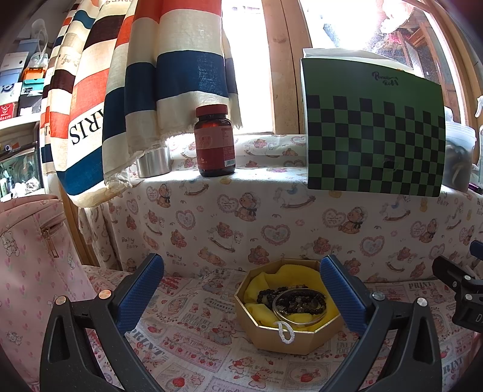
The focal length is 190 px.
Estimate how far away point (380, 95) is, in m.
0.114
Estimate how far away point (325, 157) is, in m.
0.157
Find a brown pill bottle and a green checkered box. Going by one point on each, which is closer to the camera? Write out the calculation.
Brown pill bottle: at (213, 130), depth ≈ 23.3 cm
Green checkered box: at (374, 121), depth ≈ 12.7 cm
Depths: 12.7 < 23.3
Closer: green checkered box
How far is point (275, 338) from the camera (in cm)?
12.8
